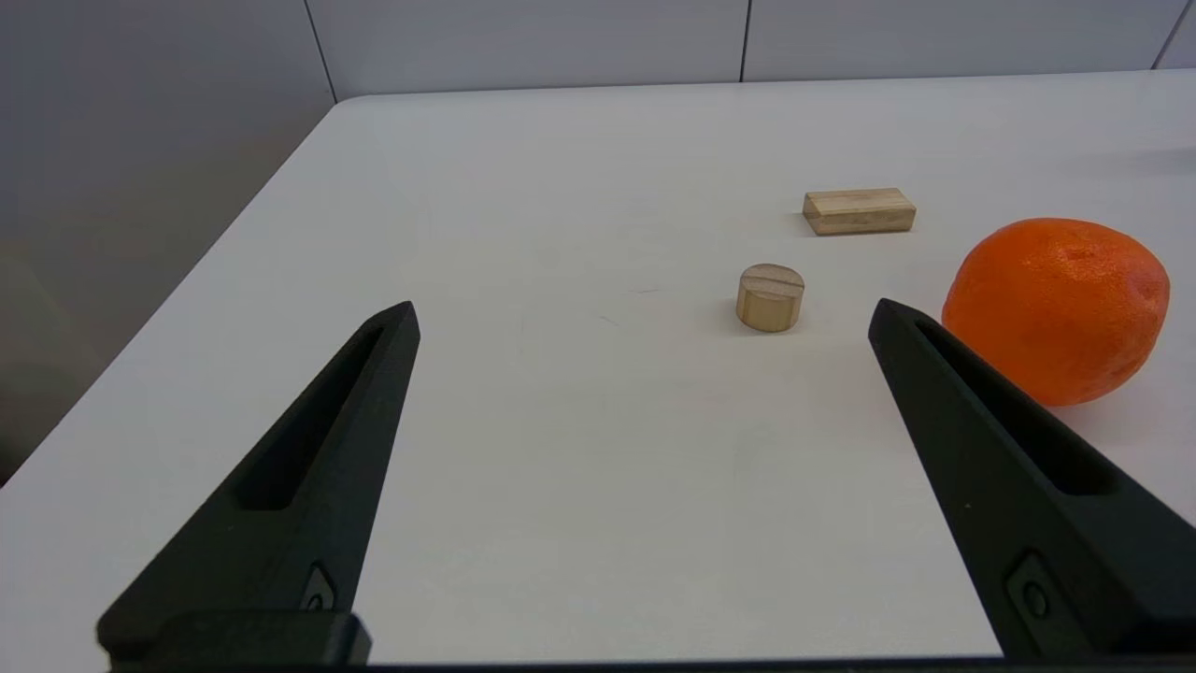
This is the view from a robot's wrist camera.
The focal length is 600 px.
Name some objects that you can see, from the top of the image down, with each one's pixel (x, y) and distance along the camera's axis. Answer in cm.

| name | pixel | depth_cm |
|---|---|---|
| rectangular wooden block | [865, 210] | 36.4 |
| wooden cylinder | [770, 295] | 29.4 |
| orange fruit | [1067, 310] | 21.9 |

